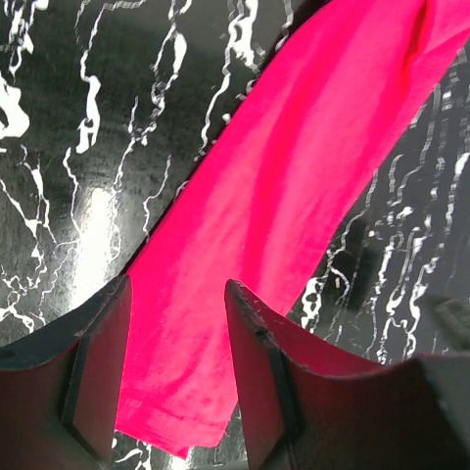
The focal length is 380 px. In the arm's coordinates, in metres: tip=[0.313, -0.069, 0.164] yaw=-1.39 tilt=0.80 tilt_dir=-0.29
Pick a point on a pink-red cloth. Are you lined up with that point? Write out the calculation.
Pink-red cloth: at (255, 219)
Going straight down, the gripper lands at: (95, 231)
Offset right in the picture ≈ 0.132 m
Offset up in the picture ≈ 0.005 m
Picture right, in the arm's axes = (cos(yaw), sin(yaw)) = (cos(-1.39), sin(-1.39)) = (0.180, -0.984)
Picture up, in the arm's axes = (-sin(yaw), cos(yaw)) = (0.984, 0.180)
Move = offset right × picture right + offset up × picture up = 0.132 × (0.180, -0.984) + 0.005 × (0.984, 0.180) = (0.029, -0.129) m
New position = tip + move = (0.313, -0.069) + (0.029, -0.129) = (0.342, -0.198) m
Length of the move = √(0.029² + (-0.129)²) = 0.132 m
Lined up (within 0.02 m)? 0.132 ≥ 0.02, so no
